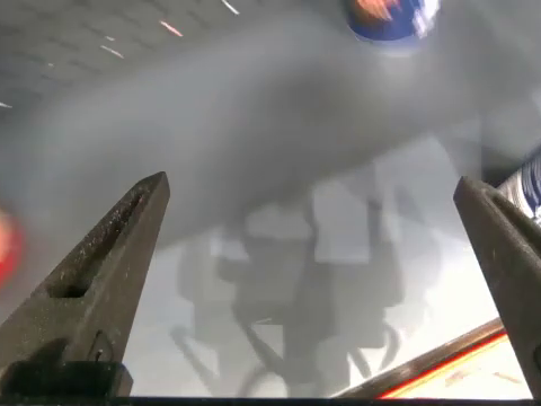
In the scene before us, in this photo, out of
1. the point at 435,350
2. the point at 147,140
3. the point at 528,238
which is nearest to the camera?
the point at 528,238

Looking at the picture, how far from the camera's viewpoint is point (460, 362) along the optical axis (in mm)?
201

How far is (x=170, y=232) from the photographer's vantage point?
24.7 centimetres

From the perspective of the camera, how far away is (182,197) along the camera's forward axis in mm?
256

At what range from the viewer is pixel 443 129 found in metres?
0.253

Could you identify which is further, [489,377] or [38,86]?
[38,86]

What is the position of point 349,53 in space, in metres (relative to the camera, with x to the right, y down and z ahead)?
(0.063, -0.117, 0.288)

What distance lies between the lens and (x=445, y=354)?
20.1cm

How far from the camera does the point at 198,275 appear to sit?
0.233 m

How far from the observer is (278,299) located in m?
0.221

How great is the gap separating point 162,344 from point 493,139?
9.97 inches

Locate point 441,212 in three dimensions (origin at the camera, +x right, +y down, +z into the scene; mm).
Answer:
(108, 6, 230)

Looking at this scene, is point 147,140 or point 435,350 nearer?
point 435,350

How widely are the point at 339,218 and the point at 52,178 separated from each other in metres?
0.212

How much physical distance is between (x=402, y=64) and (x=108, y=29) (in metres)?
0.224

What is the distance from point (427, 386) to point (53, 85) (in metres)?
0.338

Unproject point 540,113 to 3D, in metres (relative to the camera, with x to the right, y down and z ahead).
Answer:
(0.190, -0.063, 0.252)

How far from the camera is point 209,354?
21.4cm

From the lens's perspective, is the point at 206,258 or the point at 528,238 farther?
the point at 206,258

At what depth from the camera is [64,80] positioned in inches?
11.69

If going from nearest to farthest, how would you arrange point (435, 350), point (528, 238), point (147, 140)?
1. point (528, 238)
2. point (435, 350)
3. point (147, 140)

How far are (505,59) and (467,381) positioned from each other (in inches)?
9.19
